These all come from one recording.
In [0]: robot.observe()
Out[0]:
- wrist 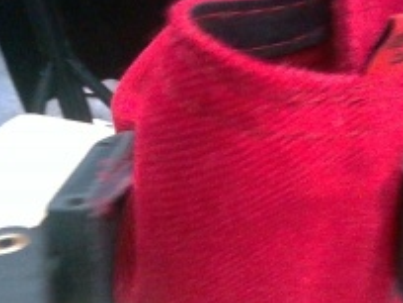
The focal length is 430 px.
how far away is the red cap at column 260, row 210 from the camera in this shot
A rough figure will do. 89mm
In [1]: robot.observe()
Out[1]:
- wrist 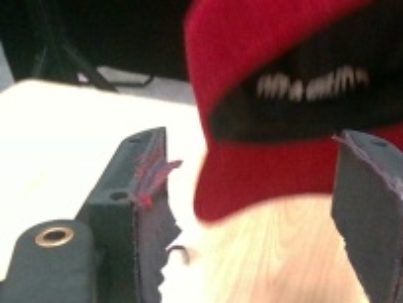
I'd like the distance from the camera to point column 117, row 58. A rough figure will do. 1634mm
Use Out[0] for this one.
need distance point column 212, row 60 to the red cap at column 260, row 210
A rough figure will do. 32mm
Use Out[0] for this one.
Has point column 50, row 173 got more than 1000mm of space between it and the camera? no
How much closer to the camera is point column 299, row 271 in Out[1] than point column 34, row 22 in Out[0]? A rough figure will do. 1072mm
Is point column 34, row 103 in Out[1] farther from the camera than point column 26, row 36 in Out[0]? no
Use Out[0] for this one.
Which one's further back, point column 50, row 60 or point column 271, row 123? point column 50, row 60
